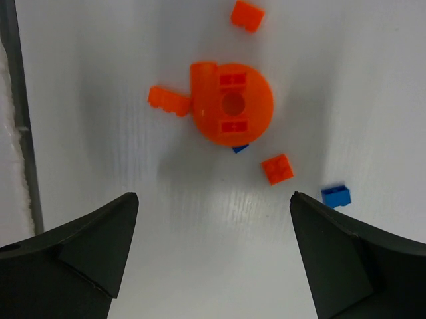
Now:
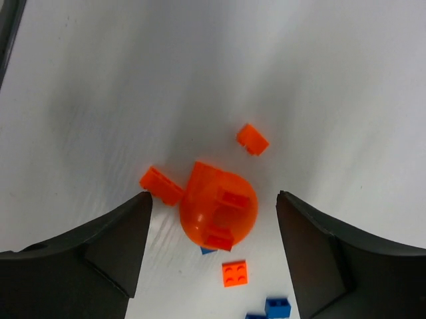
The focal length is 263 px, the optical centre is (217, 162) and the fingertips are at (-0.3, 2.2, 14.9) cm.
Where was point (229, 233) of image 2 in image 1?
[242, 114]
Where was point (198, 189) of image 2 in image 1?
[201, 89]
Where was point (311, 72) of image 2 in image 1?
out of view
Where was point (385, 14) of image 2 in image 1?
out of view
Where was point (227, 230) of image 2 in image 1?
[239, 112]
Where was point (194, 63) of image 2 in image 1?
out of view
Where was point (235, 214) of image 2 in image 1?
[243, 95]
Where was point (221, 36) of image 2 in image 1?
out of view
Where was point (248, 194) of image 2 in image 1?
[248, 72]
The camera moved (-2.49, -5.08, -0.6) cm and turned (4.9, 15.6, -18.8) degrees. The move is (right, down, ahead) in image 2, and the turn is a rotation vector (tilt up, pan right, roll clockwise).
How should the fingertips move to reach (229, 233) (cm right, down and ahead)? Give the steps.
Same point in image 1: (242, 114)
Lens distortion: small
Without the rotation = (242, 114) rotated by (-4.9, -15.6, 18.8) degrees = (182, 135)
Disparity in y = 135 - 233 = -98 px
Pixels from centre = 135 - 162 = -27 px
Depth = (focal length × move down - pixels from centre × move ahead) / disparity = (263 × (-5.08) - (-27) × (-0.6)) / (-98) = (-1336.04 - 16.2) / (-98) = -1352.24 / (-98) = 13.8 cm
Right of the camera = (x - centre x) × depth / focal length = (229 - 217) × 13.8 / 263 = 0.6 cm
Down from the camera = (y - centre y) × depth / focal length = (233 - 162) × 13.8 / 263 = 3.7 cm
Offset = (right, down, depth) - fingertips = (0.6, 3.7, 13.8) - (-0.3, 2.2, 14.9) = (0.9, 1.5, -1.1) cm
Between the fingers? yes
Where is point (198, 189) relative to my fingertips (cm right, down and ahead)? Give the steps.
Same point in image 1: (201, 89)
Lens distortion: small
Without the rotation = (201, 89) rotated by (-4.9, -15.6, 18.8) degrees = (150, 97)
Disparity in y = 97 - 189 = -92 px
Pixels from centre = 97 - 162 = -65 px
Depth = (focal length × move down - pixels from centre × move ahead) / disparity = (263 × (-5.08) - (-65) × (-0.6)) / (-92) = (-1336.04 - 39) / (-92) = -1375.04 / (-92) = 14.9 cm
Right of the camera = (x - centre x) × depth / focal length = (198 - 217) × 14.9 / 263 = -1.1 cm
Down from the camera = (y - centre y) × depth / focal length = (189 - 162) × 14.9 / 263 = 1.5 cm
Offset = (right, down, depth) - fingertips = (-1.1, 1.5, 14.9) - (-0.3, 2.2, 14.9) = (-0.8, -0.7, 0.0) cm
Between the fingers? maybe
